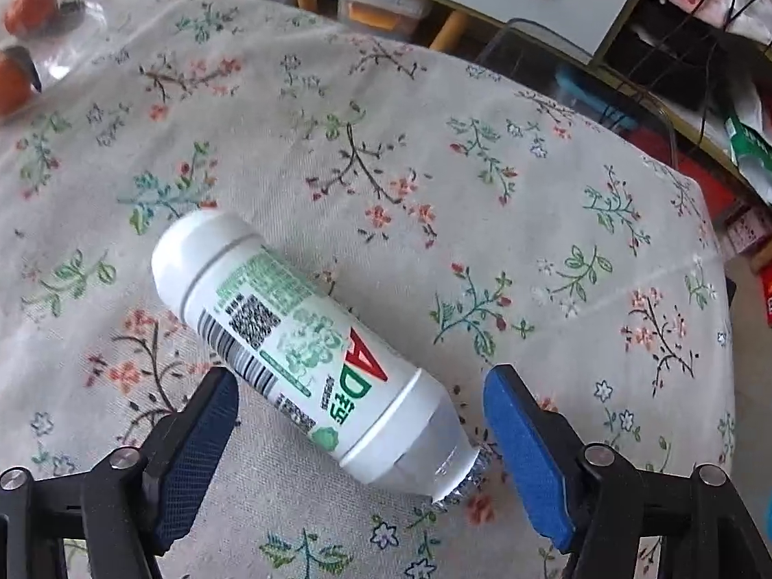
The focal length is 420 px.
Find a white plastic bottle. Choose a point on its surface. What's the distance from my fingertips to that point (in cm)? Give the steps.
Where the fingertips would meet: pixel (367, 380), depth ≈ 12.9 cm
White plastic bottle: pixel (305, 343), depth ≈ 10.5 cm
Ahead = object depth - fingertip depth = 10.5 - 12.9 = -2.4 cm
Right of the fingertips ≈ -1.6 cm
Down from the fingertips ≈ -1.7 cm
Distance = √(ahead² + right² + down²) = √((-2.4)² + (-1.6)² + (-1.7)²) = 3.3 cm
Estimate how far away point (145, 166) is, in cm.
15.9
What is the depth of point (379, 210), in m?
0.169
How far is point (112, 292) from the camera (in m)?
0.134
